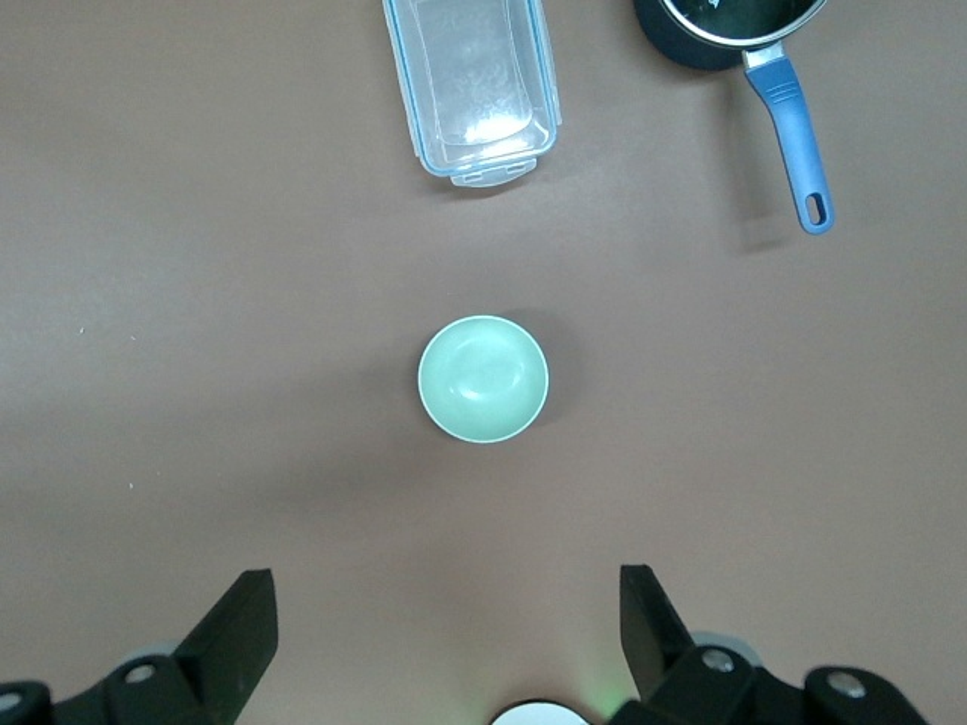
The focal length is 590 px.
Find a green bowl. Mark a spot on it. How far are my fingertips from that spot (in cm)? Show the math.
Where the fingertips would meet: pixel (448, 577), depth: about 16.4 cm
Green bowl: pixel (481, 376), depth: about 64.1 cm
Forward = object depth - fingertip depth = 64.1 - 16.4 = 47.7 cm
Right of the fingertips: about 0.4 cm
Down from the fingertips: about -4.7 cm
Distance = sqrt(forward^2 + right^2 + down^2) = sqrt(47.7^2 + 0.4^2 + (-4.7)^2) = 47.9 cm
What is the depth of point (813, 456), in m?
0.648
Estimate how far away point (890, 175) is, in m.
0.593
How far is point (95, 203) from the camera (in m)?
0.629
